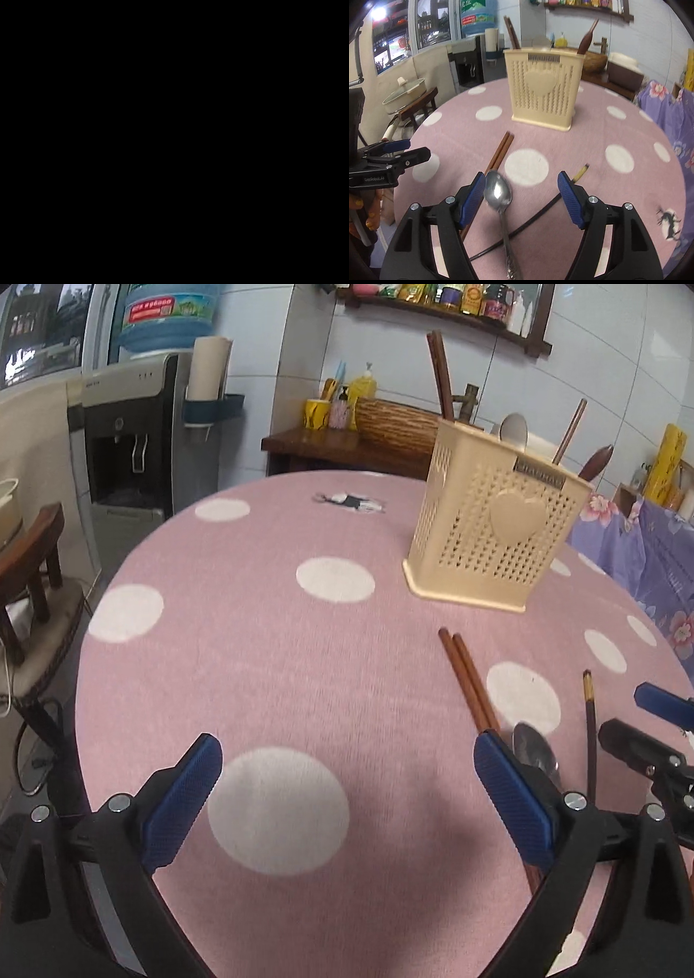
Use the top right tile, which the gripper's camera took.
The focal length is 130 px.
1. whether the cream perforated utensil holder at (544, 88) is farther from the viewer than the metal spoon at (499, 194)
Yep
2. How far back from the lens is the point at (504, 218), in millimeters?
Roughly 146 mm
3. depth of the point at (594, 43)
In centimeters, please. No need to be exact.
Roughly 68 cm
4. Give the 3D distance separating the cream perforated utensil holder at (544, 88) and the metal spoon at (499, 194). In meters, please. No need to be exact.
Roughly 0.19 m
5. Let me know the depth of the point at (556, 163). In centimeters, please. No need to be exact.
Roughly 21 cm
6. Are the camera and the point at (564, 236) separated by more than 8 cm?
Yep
